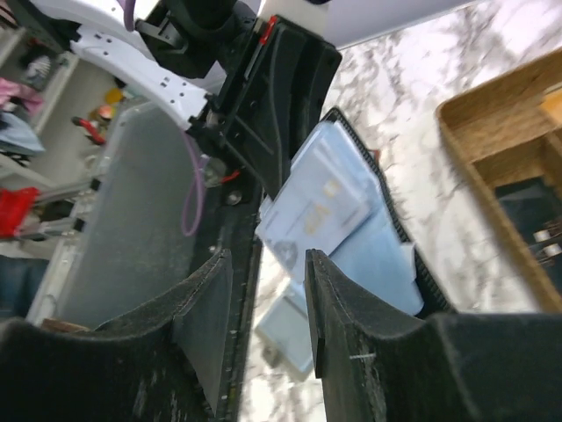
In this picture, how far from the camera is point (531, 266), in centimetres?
33.0 centimetres.
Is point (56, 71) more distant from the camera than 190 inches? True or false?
False.
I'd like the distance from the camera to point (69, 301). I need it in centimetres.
74.3 centimetres.
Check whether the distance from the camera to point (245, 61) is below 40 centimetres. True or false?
True.
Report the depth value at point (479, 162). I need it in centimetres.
39.9 centimetres.
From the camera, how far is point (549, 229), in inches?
15.0 inches.
